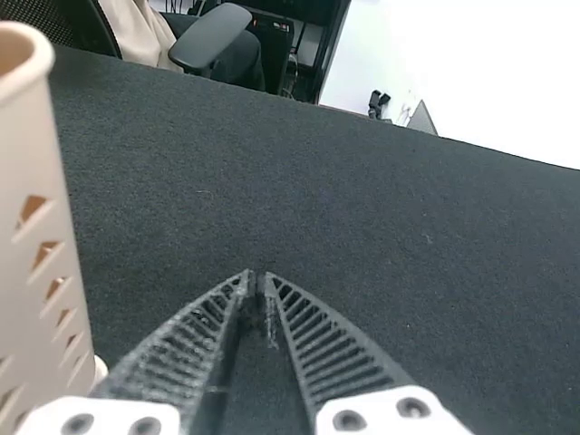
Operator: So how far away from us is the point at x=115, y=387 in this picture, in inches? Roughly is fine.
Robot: ~3 in.
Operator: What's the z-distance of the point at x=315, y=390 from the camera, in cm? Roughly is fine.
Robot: ~9 cm.
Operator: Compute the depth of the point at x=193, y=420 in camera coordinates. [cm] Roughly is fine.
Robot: ~8 cm.
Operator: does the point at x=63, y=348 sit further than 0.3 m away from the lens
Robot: No.
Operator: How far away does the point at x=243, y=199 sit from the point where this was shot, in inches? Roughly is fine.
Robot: ~13 in.
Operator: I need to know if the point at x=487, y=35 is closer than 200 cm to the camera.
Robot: Yes.
